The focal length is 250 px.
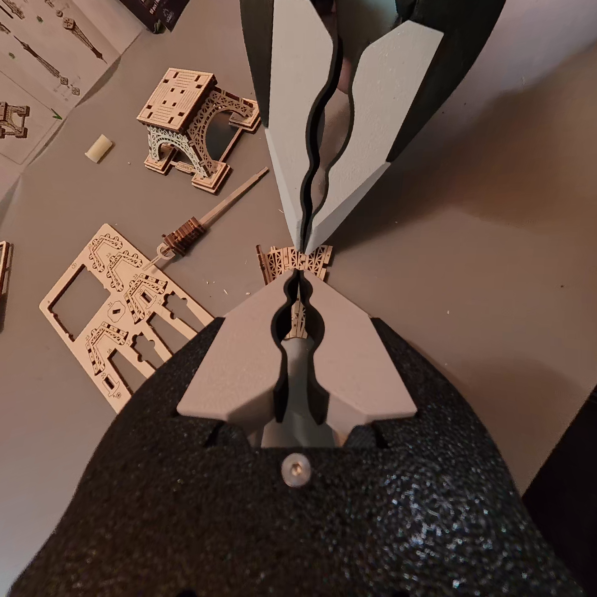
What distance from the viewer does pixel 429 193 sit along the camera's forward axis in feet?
0.50

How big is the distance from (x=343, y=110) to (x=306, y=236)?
0.373ft

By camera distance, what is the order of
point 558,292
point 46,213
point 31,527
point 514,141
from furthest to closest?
point 46,213, point 31,527, point 514,141, point 558,292

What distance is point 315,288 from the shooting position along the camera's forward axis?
116 mm

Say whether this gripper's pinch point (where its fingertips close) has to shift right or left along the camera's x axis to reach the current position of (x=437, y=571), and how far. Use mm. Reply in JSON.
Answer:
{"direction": "right", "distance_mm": 21}

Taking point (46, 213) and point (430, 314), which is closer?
point (430, 314)

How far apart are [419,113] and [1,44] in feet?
1.23

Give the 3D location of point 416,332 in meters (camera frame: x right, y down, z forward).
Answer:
(0.064, 0.019, 0.136)

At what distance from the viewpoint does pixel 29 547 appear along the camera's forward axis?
0.538 feet

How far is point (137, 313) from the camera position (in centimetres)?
18.4

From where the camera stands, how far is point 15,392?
0.651ft

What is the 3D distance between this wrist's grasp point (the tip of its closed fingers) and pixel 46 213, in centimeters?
26.9

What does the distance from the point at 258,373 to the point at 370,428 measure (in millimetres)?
34

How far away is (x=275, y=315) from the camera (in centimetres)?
9.8

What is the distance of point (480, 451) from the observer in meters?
0.06

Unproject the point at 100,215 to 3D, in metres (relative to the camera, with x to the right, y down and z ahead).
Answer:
(-0.176, -0.073, 0.222)

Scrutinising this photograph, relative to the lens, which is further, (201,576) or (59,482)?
(59,482)

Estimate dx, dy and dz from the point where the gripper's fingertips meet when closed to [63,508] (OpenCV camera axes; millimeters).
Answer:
(-154, 152, 12)

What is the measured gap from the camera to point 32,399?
0.632 ft

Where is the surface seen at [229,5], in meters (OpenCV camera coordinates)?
(-0.068, -0.288, 0.246)

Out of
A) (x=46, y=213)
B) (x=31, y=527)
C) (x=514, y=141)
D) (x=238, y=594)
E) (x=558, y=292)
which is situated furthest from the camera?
(x=46, y=213)

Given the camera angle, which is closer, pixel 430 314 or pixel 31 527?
pixel 430 314

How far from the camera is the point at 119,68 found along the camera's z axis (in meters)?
0.27

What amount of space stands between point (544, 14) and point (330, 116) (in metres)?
0.14

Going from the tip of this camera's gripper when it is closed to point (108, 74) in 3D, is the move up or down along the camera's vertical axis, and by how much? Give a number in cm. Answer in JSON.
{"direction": "up", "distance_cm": 22.8}

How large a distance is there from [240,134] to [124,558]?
23.9 cm

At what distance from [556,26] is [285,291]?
0.24m
